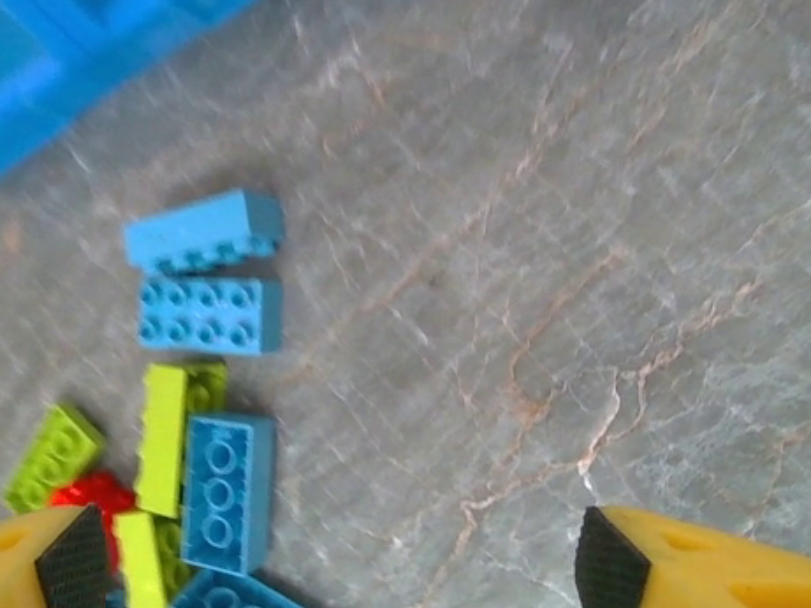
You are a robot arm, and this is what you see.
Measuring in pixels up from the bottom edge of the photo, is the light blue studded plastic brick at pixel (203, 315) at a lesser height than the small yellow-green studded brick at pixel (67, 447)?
No
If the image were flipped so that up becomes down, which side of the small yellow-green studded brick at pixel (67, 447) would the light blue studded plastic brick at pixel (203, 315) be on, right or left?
Right
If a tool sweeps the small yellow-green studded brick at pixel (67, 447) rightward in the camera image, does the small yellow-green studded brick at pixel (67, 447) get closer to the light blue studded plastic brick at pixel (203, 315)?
Yes
